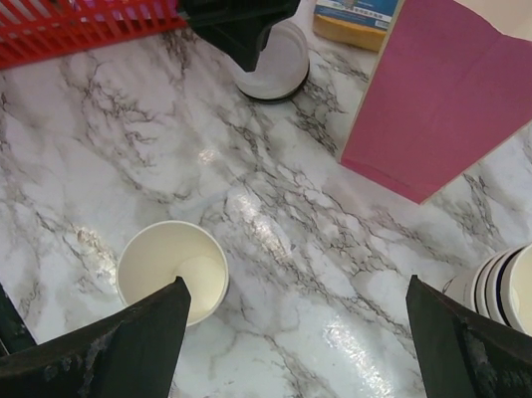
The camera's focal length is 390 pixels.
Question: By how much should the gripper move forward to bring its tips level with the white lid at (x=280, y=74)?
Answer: 34.3cm

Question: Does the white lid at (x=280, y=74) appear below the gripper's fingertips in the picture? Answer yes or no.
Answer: No

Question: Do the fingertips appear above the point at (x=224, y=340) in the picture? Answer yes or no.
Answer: Yes

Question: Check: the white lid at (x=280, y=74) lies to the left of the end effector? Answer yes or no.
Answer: Yes

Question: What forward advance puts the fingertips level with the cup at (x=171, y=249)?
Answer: 15.4cm

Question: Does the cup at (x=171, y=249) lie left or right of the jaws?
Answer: Left

